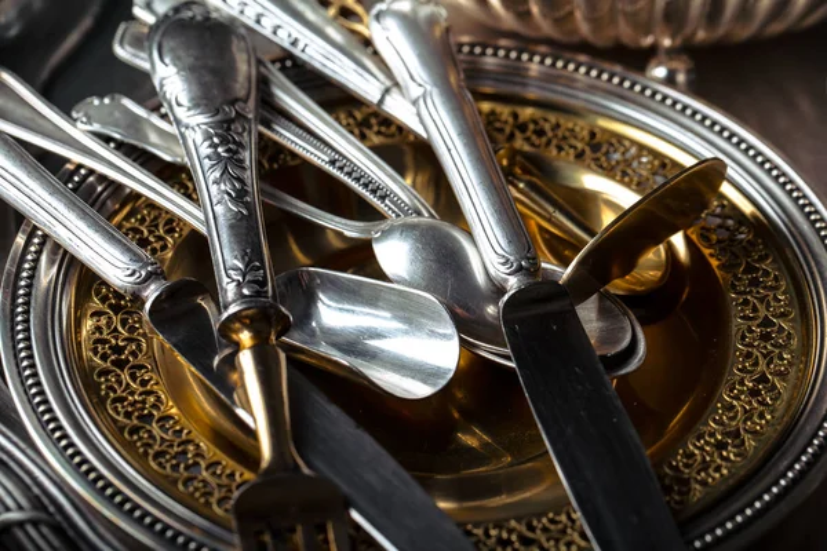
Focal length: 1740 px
**Question:** Let me know the depth of the brass plate at (484, 411). (Unit: centimetres) Number only.
**Answer:** 57.9

**Question:** How far does the camera sit from pixel (410, 223)? (Unit: centimetres) Number only.
**Answer:** 61.0

**Question:** How far from the brass plate at (484, 411) is pixel (410, 223)? (Unit: centimetres) Number only.
**Answer:** 7.5

**Question:** Distance of pixel (184, 146) from the lens? (Unit: centimetres) Number only.
**Answer:** 62.5

**Question:** Is the gap between the camera and pixel (164, 339) smaller than 20 cm?
**Answer:** no

**Question:** camera to pixel (211, 115) distance pls
(Unit: centimetres) Number only.
**Answer:** 62.8

**Question:** How much distance lies between pixel (164, 339) and pixel (211, 115), point to point? (Unit: centimetres) Number only.
**Answer:** 9.8

